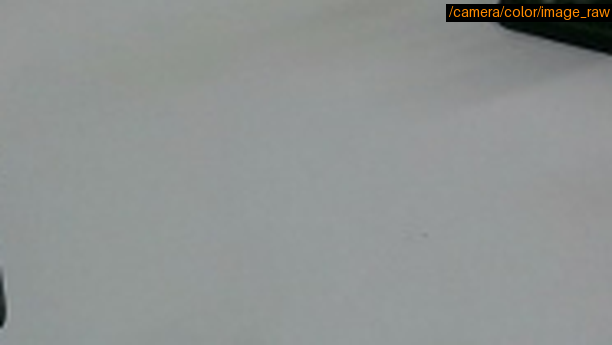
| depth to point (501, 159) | 26.1 centimetres |
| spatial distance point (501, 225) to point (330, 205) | 5.6 centimetres |
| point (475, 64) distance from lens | 31.4 centimetres |
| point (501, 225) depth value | 23.4 centimetres |
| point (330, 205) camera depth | 24.0 centimetres |
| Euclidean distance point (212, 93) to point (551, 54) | 15.2 centimetres |
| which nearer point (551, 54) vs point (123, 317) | Point (123, 317) |
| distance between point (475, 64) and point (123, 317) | 19.1 centimetres |
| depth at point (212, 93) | 29.1 centimetres |
